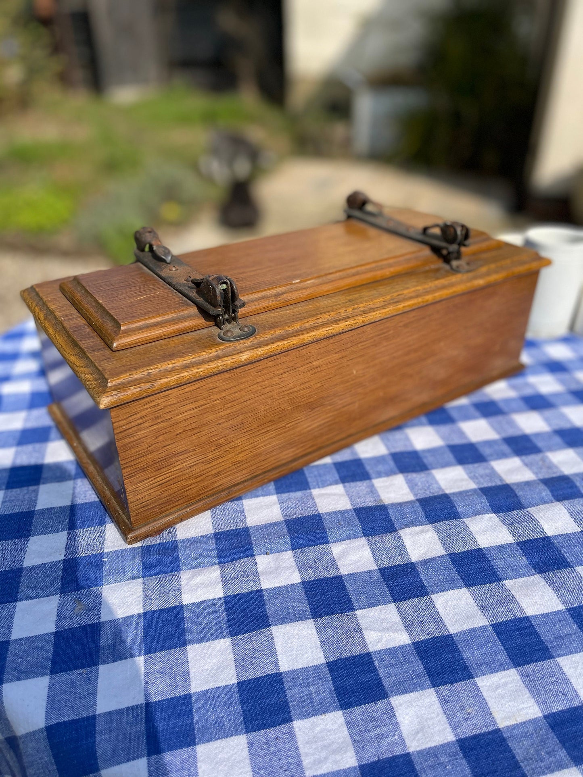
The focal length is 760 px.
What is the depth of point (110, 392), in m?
0.363
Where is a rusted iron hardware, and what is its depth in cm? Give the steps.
Location: (428, 236)
Endpoints: (346, 202), (470, 267)
Size in the image = sqrt((470 - 346)**2 + (267 - 202)**2) = 140 px
True size ~ 9.3 cm
Distance = focal length * true size / size in the image = 760 * 9.3 / 140 = 50.5 cm
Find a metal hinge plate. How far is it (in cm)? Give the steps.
Location: (194, 286)
Endpoints: (135, 234), (253, 334)
Size in the image = sqrt((253 - 135)**2 + (334 - 234)**2) = 155 px
True size ~ 8.4 cm
Distance = focal length * true size / size in the image = 760 * 8.4 / 155 = 41.2 cm
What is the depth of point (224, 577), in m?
0.394
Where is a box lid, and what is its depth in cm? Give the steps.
Location: (275, 298)
Endpoints: (53, 340), (531, 251)
Size in the image = sqrt((531 - 53)**2 + (340 - 251)**2) = 486 px
True size ~ 27.8 cm
Distance = focal length * true size / size in the image = 760 * 27.8 / 486 = 43.5 cm
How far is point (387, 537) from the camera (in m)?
0.416
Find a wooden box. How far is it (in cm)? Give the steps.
Location: (275, 380)
Endpoints: (53, 415), (535, 283)
Size in the image = sqrt((535 - 53)**2 + (415 - 283)**2) = 500 px
True size ~ 28.8 cm
Distance = focal length * true size / size in the image = 760 * 28.8 / 500 = 43.8 cm
